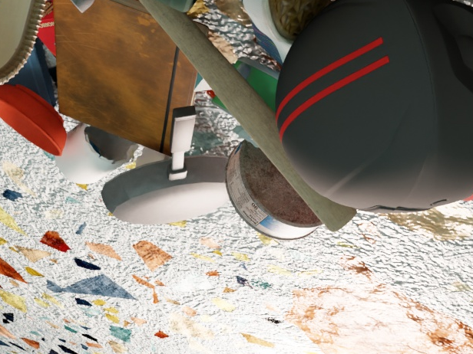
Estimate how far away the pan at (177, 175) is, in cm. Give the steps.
Opposite edges: (102, 190), (227, 190)
Real span ≈ 14.4 cm
Apparent span = 227 - 102 = 125 px
Focal length ≈ 700 px
Depth = focal length · real span / apparent span = 700 · 14.4 / 125 = 80.6 cm
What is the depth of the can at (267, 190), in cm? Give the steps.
Opposite edges: (231, 152), (304, 237)
Real span ≈ 12.4 cm
Apparent span = √((304 - 231)² + (237 - 152)²) = 112 px
Depth = focal length · real span / apparent span = 700 · 12.4 / 112 = 77.5 cm
